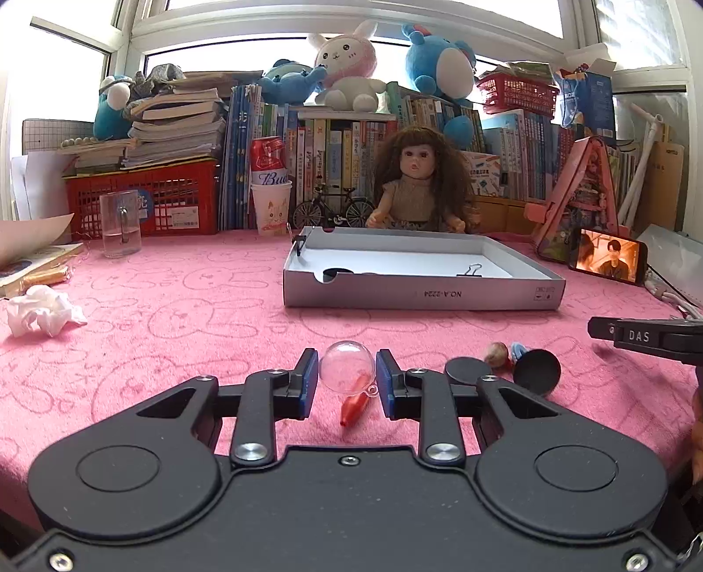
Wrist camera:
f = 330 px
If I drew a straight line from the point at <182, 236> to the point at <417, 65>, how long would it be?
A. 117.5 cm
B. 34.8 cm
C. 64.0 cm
C
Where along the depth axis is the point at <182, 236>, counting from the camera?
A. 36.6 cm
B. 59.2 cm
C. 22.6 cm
B
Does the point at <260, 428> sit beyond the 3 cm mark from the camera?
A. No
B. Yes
B
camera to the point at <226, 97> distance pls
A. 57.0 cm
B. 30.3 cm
A
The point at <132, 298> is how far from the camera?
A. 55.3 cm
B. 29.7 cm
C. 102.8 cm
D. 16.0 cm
B
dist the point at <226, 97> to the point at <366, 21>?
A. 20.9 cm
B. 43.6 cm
B
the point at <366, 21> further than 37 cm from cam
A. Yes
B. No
A
